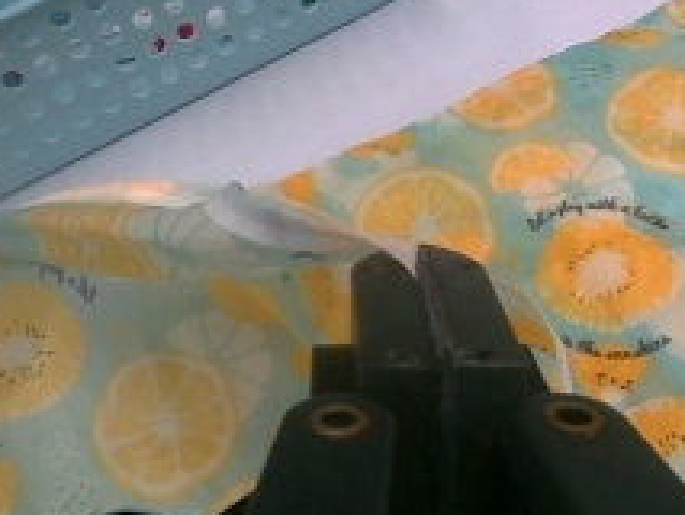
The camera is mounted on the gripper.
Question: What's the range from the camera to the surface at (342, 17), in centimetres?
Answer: 35 centimetres

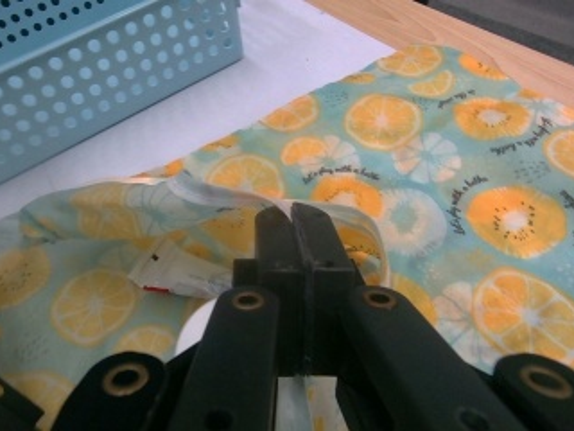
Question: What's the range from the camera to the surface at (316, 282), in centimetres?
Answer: 8 centimetres

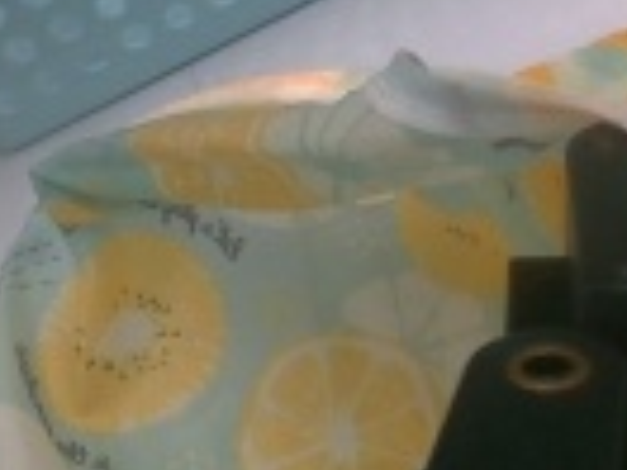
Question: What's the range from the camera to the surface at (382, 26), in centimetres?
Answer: 34 centimetres

